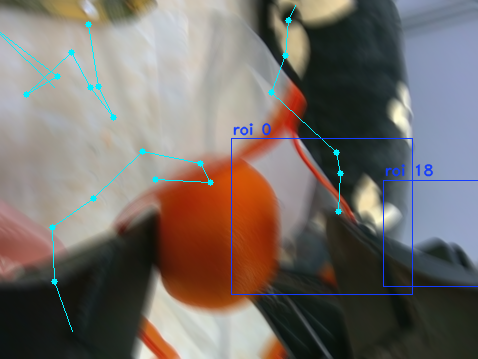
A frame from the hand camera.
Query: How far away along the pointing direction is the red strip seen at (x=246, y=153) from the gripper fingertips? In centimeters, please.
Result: 1.0 cm
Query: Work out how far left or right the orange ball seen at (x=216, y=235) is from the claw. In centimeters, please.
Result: 1.1 cm left
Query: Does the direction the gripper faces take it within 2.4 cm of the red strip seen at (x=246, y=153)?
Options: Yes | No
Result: No
